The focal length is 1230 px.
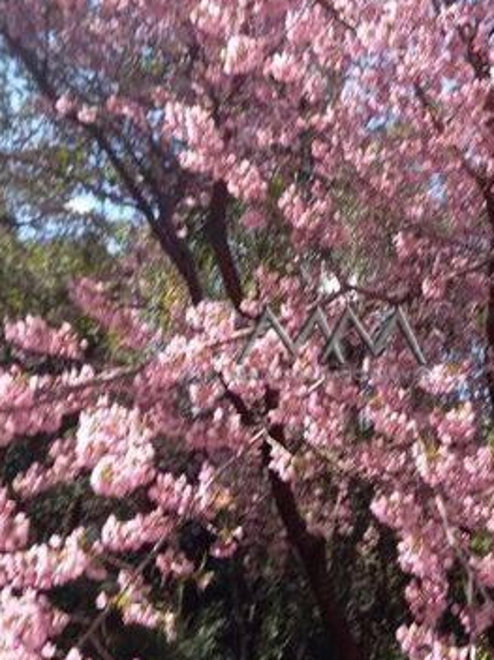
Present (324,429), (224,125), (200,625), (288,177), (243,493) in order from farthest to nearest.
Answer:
(200,625), (243,493), (288,177), (224,125), (324,429)

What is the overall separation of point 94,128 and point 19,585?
12.7ft

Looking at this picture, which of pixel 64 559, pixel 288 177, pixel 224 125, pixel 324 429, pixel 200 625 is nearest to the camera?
pixel 64 559

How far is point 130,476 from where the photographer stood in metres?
4.33

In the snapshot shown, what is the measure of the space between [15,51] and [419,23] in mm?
3356

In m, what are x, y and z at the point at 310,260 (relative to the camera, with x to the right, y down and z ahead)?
(0.43, -0.47, 8.29)

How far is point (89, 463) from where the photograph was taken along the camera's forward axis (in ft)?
15.1

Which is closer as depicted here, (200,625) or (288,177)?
(288,177)

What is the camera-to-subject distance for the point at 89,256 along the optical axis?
10.5 m

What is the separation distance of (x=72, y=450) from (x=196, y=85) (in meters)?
2.26

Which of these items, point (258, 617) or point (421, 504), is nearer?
point (421, 504)

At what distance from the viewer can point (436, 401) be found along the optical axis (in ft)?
22.3

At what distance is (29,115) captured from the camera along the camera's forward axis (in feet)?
33.5

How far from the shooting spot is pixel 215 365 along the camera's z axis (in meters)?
5.59

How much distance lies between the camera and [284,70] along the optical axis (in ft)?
20.2

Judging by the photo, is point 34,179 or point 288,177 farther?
point 34,179

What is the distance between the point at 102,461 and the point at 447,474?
142 centimetres

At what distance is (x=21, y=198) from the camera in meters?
10.4

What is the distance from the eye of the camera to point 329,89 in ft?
22.6

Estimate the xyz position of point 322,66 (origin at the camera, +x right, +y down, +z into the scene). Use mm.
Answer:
(403, -1403, 6584)

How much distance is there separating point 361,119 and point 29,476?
2.64 metres

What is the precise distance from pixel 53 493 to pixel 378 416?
5818 millimetres

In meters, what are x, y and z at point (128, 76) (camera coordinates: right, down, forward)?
(-0.77, -1.66, 8.19)
